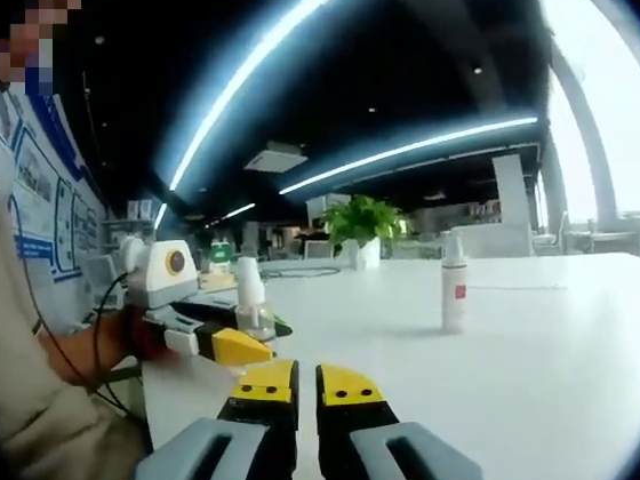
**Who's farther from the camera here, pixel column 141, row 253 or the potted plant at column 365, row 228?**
the potted plant at column 365, row 228

